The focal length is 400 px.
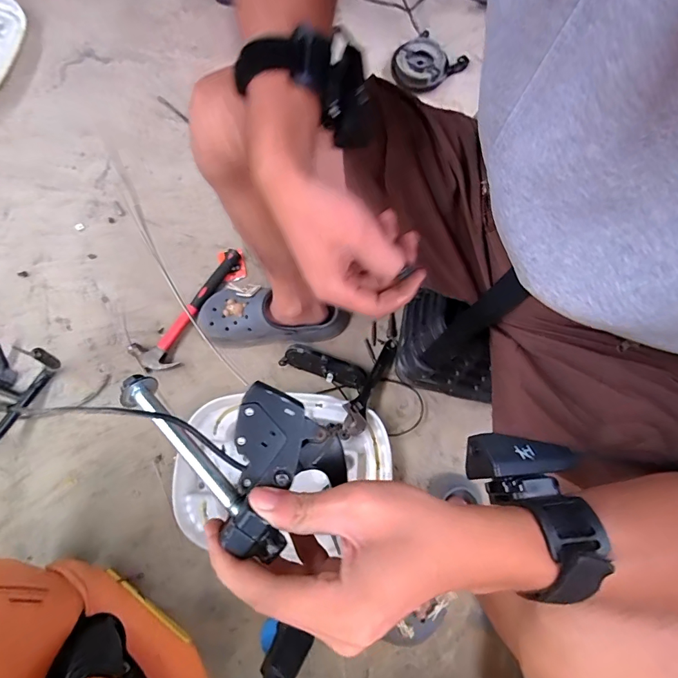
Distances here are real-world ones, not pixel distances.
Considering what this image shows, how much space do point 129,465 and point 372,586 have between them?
2.219 ft

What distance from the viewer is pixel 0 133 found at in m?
0.889

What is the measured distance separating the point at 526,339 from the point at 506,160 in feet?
0.744

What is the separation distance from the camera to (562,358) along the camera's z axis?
1.334 ft

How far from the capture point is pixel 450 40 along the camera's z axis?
2.952 feet

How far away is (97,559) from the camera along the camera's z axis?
677mm

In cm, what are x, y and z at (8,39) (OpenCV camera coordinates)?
(-79.2, -71.6, 95.4)

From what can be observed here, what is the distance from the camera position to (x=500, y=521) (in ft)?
0.744

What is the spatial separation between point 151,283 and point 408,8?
2.776 ft

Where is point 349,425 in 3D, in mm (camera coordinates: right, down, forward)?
(18, 148, 685)

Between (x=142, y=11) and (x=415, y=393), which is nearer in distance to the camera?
(x=415, y=393)

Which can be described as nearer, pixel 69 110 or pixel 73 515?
pixel 73 515

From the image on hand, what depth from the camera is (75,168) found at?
0.860m

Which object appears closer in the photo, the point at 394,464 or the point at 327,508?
the point at 327,508

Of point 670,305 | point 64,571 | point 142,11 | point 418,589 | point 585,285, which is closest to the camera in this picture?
point 418,589

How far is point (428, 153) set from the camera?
1.336ft

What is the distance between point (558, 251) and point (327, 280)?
6.94 inches

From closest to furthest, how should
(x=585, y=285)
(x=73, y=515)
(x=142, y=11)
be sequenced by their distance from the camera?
(x=585, y=285), (x=73, y=515), (x=142, y=11)

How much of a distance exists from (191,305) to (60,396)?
294mm

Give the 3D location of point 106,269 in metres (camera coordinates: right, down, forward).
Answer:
(-0.473, -0.141, 0.810)

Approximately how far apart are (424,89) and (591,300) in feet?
2.570

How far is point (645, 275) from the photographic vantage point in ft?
0.875

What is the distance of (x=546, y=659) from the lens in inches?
10.44
